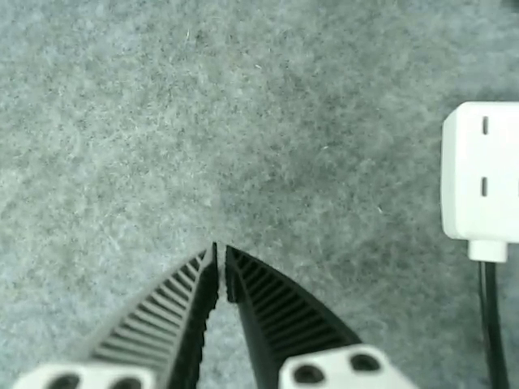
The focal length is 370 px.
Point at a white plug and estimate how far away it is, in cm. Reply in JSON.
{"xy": [480, 145], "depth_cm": 12.8}
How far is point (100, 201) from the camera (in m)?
0.172
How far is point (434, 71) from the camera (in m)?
0.151
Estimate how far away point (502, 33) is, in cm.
14.8
